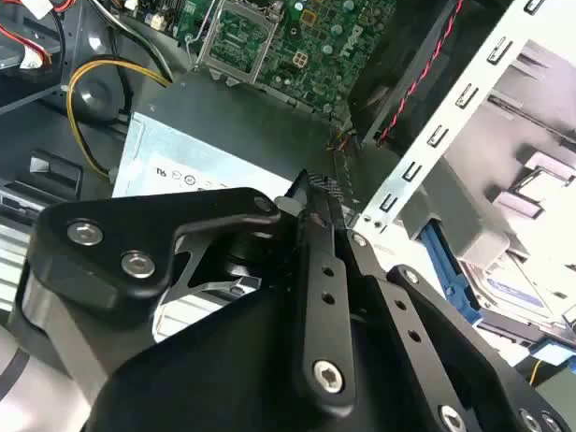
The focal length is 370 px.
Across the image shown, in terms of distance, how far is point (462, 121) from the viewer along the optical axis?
0.584 ft

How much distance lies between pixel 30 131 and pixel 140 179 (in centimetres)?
14.3

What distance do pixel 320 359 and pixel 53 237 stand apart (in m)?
0.054

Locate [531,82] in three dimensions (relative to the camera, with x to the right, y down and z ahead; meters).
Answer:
(0.215, -0.117, 0.322)

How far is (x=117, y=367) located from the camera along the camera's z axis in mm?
62

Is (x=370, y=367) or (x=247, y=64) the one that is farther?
(x=247, y=64)

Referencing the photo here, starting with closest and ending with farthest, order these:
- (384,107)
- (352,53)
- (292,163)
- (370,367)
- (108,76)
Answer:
(370,367)
(384,107)
(292,163)
(352,53)
(108,76)

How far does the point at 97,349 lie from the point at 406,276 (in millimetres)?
88

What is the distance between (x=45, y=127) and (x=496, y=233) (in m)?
0.360

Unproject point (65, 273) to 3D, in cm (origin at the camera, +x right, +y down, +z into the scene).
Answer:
(-4.0, 1.0, 6.7)

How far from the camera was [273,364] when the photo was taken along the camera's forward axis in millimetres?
70

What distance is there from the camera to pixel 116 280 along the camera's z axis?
66 millimetres

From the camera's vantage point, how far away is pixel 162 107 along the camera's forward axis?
0.717ft

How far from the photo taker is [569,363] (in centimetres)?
29.1

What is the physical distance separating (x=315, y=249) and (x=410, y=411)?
4.6 cm

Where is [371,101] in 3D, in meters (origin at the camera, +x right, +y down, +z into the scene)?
(0.052, -0.071, 0.230)

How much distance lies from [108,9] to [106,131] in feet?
0.357

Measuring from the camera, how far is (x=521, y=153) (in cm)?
35.8

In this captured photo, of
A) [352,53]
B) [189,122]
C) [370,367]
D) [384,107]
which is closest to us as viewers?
[370,367]

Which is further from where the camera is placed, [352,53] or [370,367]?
[352,53]

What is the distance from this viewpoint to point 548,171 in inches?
14.01

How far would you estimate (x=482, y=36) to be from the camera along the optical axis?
0.530 ft

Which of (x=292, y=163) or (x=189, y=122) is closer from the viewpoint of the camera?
(x=189, y=122)
